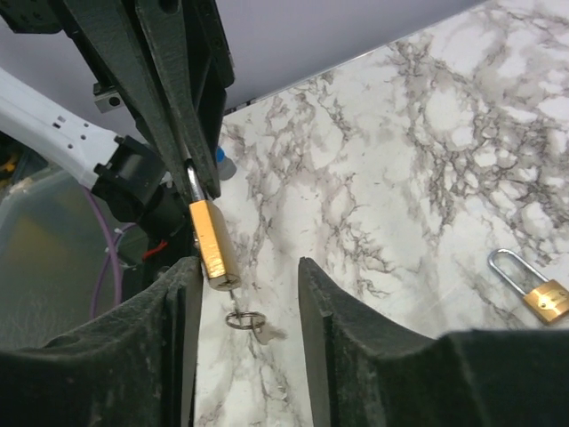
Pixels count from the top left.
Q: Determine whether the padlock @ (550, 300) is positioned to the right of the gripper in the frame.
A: yep
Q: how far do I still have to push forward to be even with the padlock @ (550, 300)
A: 62 millimeters or so.
